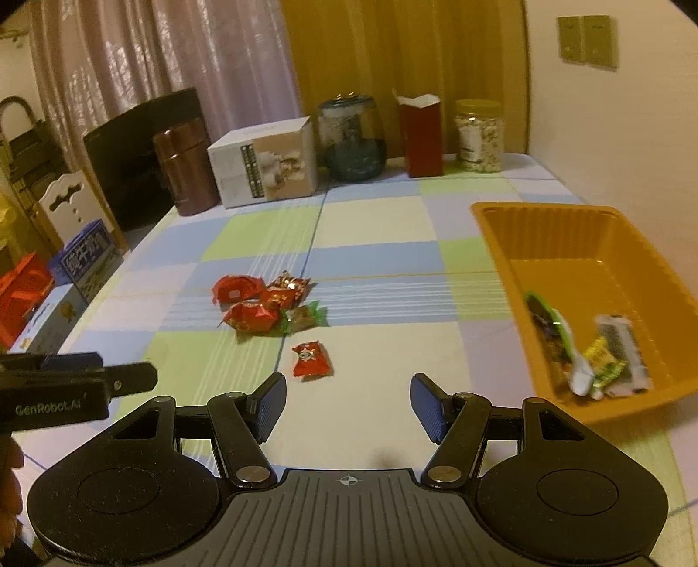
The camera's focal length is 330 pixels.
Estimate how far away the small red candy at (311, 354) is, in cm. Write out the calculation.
Real size ≈ 3.1 cm
Edge pixels: (311, 341), (312, 375)
Size in pixels = √((312 - 311)² + (375 - 341)²) = 34 px
Distance from the camera = focal length × real size / size in pixels = 330 × 3.1 / 34 = 30.1 cm
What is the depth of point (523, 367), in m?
0.252
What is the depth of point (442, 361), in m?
0.275
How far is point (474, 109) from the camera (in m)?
0.498
